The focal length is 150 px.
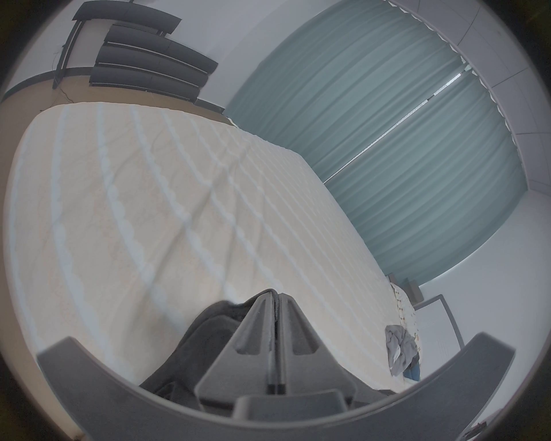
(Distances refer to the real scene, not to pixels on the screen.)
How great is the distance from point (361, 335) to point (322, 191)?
33.05 inches

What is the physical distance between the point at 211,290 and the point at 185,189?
160 mm

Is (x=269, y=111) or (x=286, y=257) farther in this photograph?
(x=269, y=111)

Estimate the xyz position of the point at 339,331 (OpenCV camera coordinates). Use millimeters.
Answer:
(154, 262, 283)

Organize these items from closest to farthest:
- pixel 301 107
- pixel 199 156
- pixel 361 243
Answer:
pixel 199 156, pixel 361 243, pixel 301 107

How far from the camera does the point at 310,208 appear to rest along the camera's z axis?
22.84 inches

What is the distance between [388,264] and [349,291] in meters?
1.451

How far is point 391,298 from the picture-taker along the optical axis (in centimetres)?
88.4

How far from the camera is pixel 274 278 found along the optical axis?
0.817 ft

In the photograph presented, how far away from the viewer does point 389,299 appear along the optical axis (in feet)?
2.665

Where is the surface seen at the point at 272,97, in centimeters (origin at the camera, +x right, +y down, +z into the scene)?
(-2.7, -142.6, 141.5)

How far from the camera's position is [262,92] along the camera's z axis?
143.6 cm

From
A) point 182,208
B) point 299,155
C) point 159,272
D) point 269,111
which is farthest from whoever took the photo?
point 269,111

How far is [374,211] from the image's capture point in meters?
1.318

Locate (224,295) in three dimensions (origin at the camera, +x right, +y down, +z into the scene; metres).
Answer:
(-0.064, 0.095, 0.172)

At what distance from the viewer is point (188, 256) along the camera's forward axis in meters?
0.167

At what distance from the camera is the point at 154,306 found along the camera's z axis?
0.363 ft

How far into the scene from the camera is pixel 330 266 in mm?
425

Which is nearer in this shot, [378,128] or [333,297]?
[333,297]

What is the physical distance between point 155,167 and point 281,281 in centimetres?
29.0

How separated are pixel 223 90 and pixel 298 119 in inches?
41.73

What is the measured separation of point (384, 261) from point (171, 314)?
1.892 m
